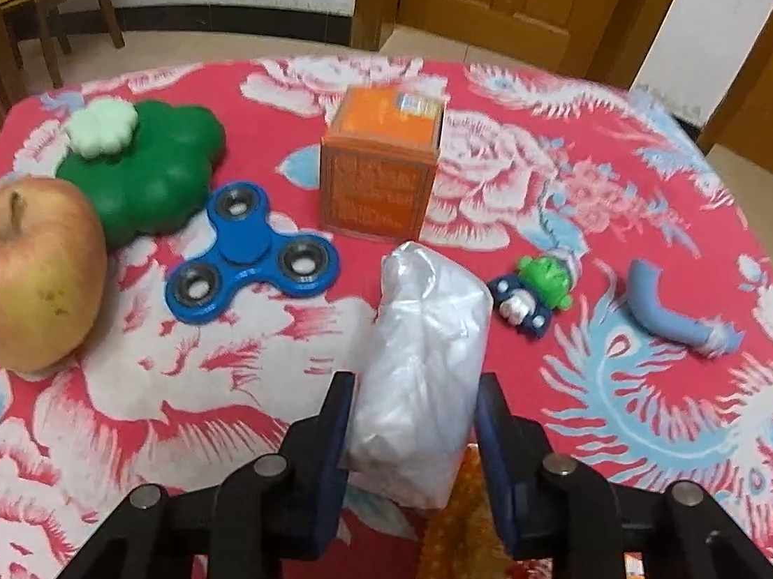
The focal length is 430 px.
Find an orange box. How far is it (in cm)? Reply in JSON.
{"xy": [380, 148], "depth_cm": 15.0}
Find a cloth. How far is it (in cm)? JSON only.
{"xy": [632, 195], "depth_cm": 24.1}
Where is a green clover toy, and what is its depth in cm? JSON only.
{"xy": [144, 189], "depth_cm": 15.5}
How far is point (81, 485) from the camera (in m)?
0.104
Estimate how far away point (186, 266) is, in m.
0.155
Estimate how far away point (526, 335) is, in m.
0.171
